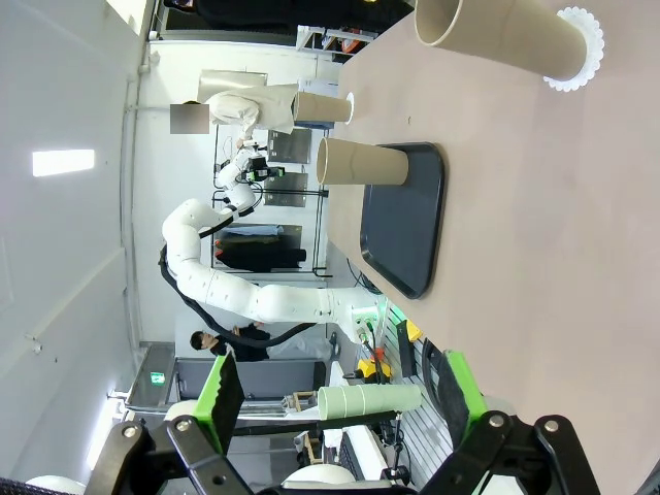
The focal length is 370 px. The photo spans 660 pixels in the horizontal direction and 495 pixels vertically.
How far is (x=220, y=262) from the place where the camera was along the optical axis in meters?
4.269

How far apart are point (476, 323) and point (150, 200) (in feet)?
14.080

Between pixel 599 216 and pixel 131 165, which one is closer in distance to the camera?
pixel 599 216

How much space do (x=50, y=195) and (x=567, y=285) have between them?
3.013 metres

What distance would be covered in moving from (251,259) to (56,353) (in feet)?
8.261

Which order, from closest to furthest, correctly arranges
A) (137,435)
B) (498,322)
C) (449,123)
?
(137,435), (498,322), (449,123)

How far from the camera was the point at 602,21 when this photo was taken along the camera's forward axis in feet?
0.769

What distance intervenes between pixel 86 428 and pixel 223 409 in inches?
146.64

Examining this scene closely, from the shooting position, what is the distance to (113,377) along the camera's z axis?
3.532 meters

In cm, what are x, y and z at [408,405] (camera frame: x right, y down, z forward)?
(18.3, 37.0, 87.4)

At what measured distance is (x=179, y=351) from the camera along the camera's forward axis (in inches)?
165.33

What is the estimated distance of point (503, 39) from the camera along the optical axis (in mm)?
246

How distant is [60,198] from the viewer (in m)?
2.323

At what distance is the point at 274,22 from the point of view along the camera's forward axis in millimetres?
2179

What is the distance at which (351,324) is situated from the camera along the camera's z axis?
1.141 meters

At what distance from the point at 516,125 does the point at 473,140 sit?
0.287 feet

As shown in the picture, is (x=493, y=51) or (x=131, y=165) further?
(x=131, y=165)

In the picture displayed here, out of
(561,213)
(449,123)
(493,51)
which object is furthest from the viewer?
(449,123)

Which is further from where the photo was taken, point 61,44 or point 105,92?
point 105,92

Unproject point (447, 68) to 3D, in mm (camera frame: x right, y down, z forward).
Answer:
(176, -299, 524)

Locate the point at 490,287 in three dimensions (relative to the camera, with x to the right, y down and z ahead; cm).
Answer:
(19.4, 3.7, 44.2)

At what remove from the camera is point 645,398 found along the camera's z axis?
8.43 inches

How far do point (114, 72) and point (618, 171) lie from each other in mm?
4056
